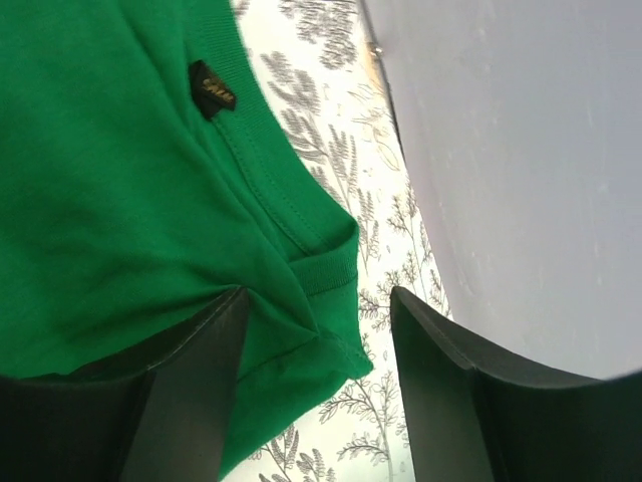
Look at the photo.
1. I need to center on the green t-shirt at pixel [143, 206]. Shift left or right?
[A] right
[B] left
B
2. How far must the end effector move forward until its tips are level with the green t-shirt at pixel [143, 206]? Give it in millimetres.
10 millimetres.
